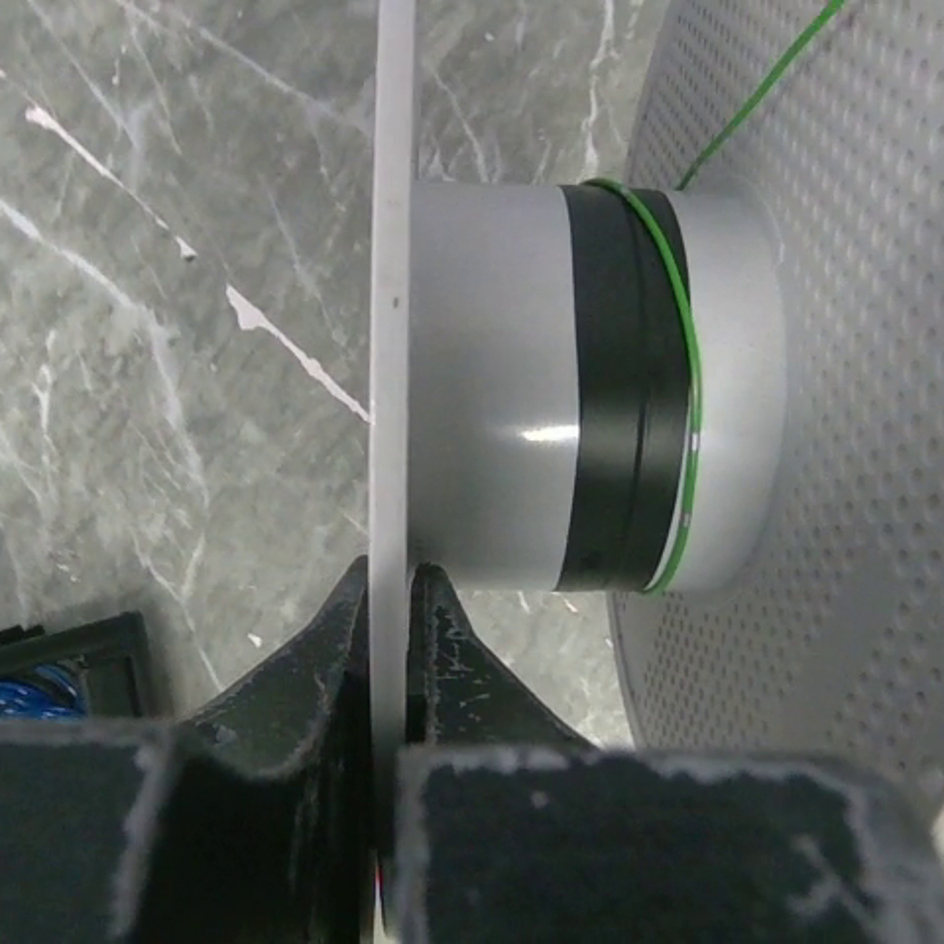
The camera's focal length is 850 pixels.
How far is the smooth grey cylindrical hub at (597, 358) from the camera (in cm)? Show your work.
Physical size ≈ 7.2 cm
Endpoints: (594, 588), (600, 188)
Apparent size = √((600 - 594)² + (588 - 188)²) = 400 px
Depth = focal length · physical size / apparent size = 850 · 7.2 / 400 = 15.3 cm
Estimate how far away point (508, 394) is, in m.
0.138
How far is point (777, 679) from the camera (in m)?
0.139
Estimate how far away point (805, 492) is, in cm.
13.4
